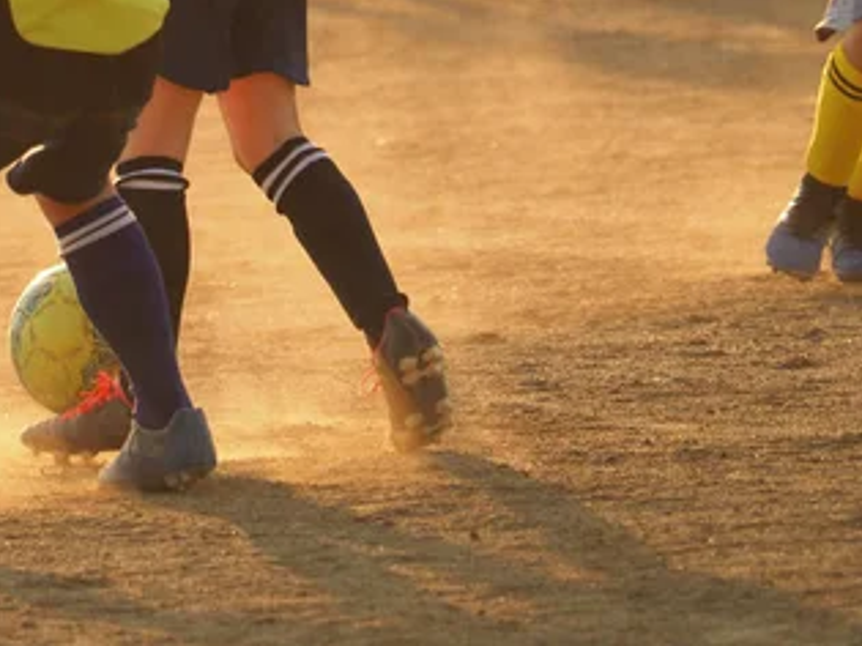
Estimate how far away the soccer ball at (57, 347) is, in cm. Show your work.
Edge pixels: (25, 286), (87, 400)
Real span ~ 26.1 cm
Span in pixels = sqrt((87 - 25)**2 + (400 - 286)**2) = 130 px
Focal length ~ 6150 px
Depth = focal length * real span / span in pixels = 6150 * 26.1 / 130 = 1234.7 cm
